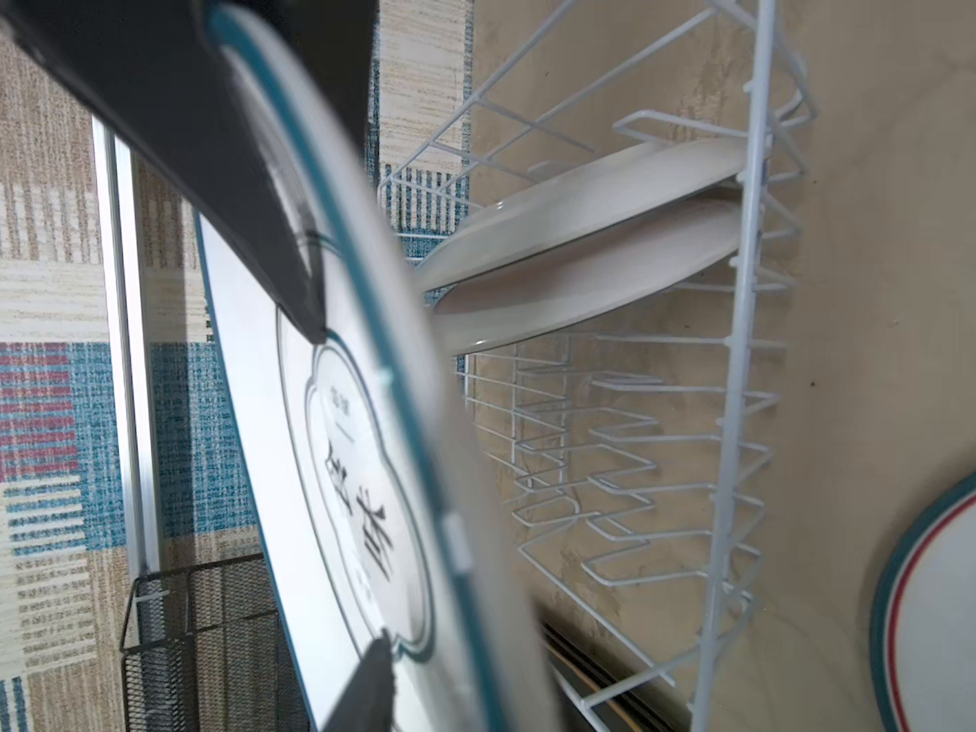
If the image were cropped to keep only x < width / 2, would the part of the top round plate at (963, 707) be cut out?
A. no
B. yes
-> B.
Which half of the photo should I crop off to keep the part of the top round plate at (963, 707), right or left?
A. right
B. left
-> B.
